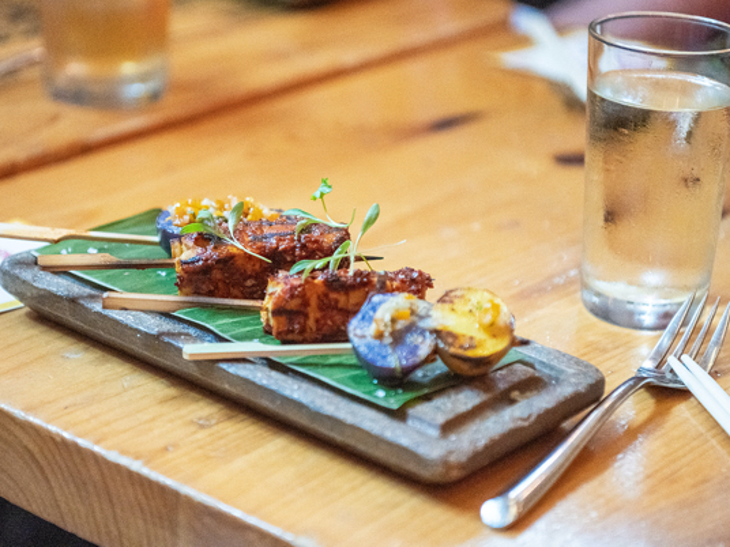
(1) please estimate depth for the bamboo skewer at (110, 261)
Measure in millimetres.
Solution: Around 607 mm.
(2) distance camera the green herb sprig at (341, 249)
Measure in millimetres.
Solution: I'd say 563 mm.
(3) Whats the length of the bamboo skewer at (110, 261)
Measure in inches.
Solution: Somewhere around 6.0 in.
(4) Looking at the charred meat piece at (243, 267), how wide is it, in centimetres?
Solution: Around 3.4 cm, I'd say.
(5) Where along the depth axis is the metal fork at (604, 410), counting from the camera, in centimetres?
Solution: That's 52.6 cm.
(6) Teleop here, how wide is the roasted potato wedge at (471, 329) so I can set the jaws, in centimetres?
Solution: I'd estimate 3.3 cm.
